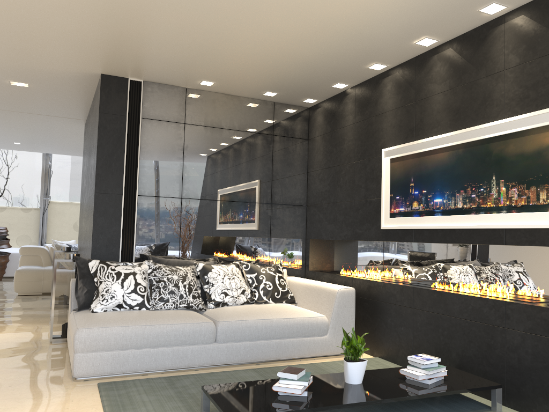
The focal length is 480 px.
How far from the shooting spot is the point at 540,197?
3231 mm

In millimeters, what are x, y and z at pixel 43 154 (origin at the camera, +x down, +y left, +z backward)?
(-1257, 5620, -11550)

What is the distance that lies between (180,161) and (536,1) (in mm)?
3774

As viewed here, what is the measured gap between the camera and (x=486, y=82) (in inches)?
146

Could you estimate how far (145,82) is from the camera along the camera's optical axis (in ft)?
17.7

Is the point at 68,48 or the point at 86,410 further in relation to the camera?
the point at 68,48

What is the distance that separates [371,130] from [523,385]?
277cm

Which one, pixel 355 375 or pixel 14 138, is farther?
pixel 14 138

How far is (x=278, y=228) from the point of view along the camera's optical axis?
6024 millimetres

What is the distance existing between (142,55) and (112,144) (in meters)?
1.10

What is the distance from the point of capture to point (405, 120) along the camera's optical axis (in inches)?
179

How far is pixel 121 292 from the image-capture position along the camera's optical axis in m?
4.36

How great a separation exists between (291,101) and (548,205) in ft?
11.6

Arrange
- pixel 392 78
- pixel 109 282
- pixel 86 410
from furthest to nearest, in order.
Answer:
pixel 392 78 > pixel 109 282 > pixel 86 410

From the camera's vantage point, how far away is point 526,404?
325 centimetres

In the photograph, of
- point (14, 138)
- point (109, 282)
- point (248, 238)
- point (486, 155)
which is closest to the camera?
point (486, 155)

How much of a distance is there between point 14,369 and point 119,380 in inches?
38.1

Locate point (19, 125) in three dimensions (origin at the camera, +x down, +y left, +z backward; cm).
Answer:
(-134, 425, -793)

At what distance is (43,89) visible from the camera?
5867mm

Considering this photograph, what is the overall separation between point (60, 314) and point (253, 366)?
2.20 m

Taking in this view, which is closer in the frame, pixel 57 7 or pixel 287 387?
pixel 287 387

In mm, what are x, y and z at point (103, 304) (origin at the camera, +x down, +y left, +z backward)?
(883, 1533, -4269)

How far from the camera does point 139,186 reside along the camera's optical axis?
532 centimetres
